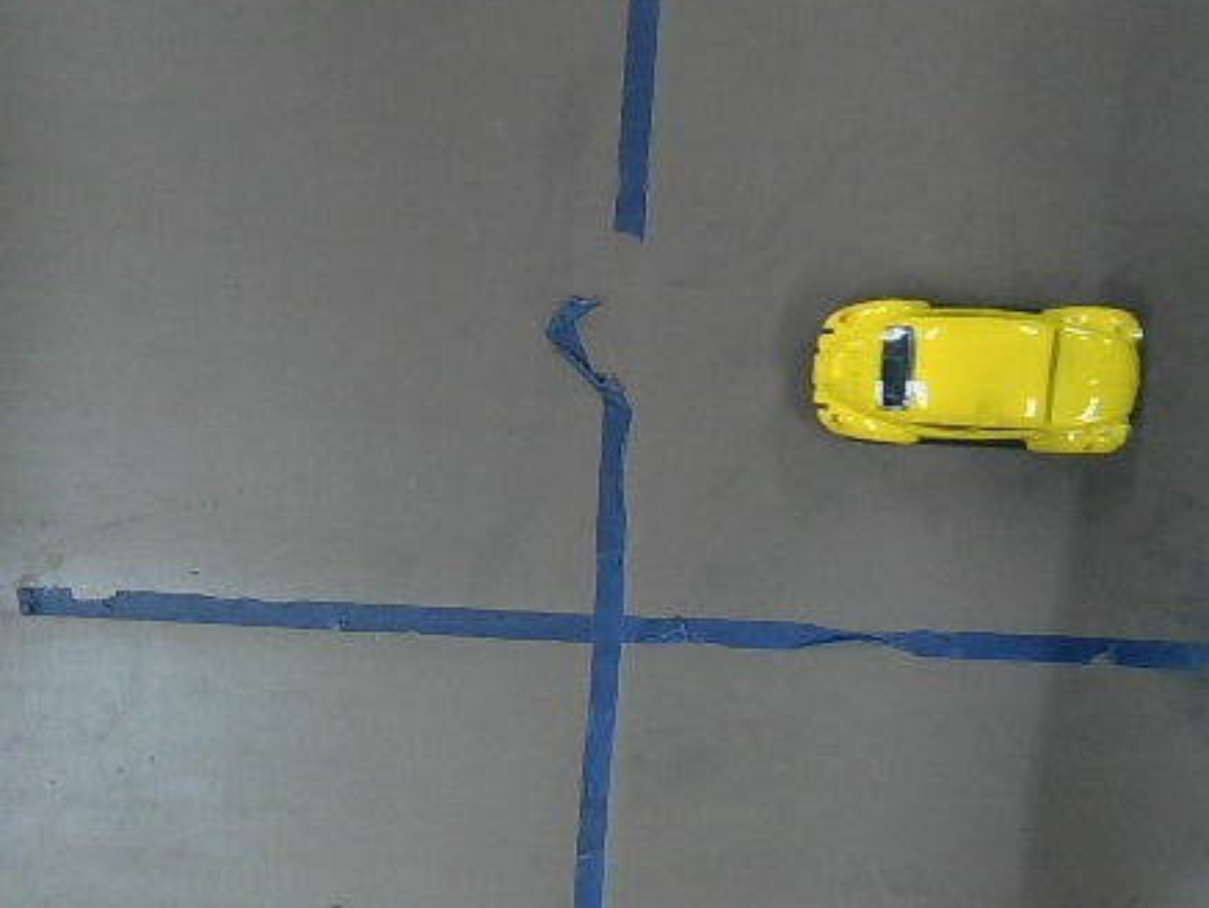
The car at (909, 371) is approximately 4 cm in width.
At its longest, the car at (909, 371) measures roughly 10 cm.
